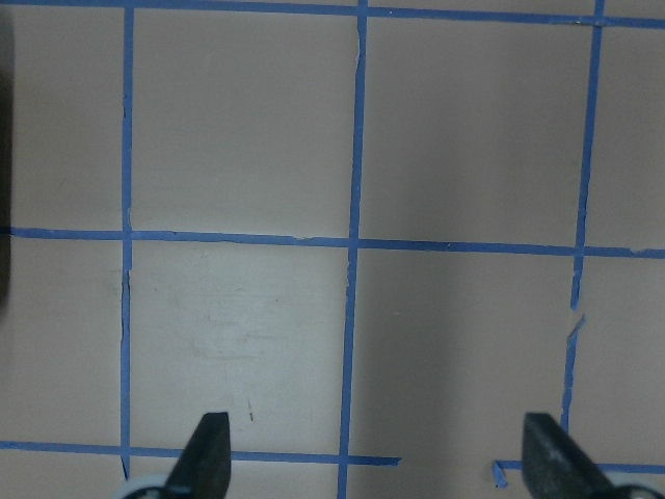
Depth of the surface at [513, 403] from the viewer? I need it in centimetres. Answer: 52.7
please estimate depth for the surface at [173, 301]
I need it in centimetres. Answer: 51.7
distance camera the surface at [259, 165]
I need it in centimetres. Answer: 50.6
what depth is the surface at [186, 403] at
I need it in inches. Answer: 20.7
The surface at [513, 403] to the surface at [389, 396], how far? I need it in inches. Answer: 5.4
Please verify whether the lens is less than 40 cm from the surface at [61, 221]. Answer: nope
